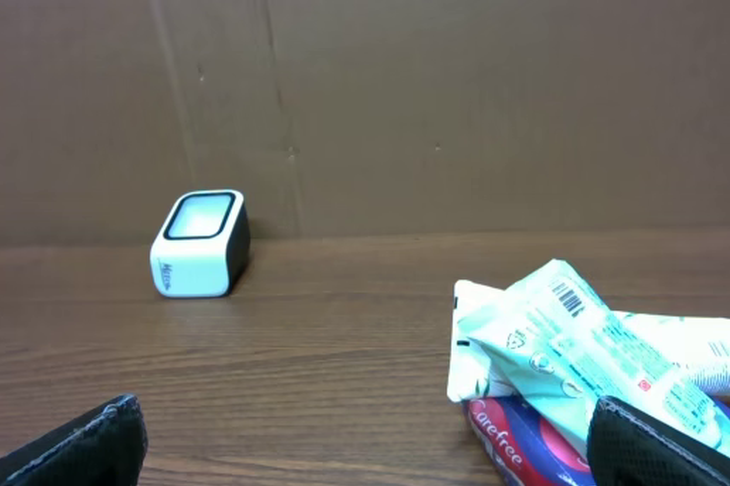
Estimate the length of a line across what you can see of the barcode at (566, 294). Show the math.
True size ≈ 1.9 cm
Opposite edges: (558, 283), (579, 311)
Size in pixels = √((579 − 558)² + (311 − 283)²) = 35 px
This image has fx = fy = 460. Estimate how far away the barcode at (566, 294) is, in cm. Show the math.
Distance = focal length × true size ÷ size in pixels = 460 × 1.9 ÷ 35 = 25.0 cm
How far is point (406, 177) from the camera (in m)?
0.600
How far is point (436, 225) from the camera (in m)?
0.624
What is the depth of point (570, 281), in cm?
26.7
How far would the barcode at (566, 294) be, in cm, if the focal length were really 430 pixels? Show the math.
Distance = focal length × true size ÷ size in pixels = 430 × 1.9 ÷ 35 = 23.3 cm
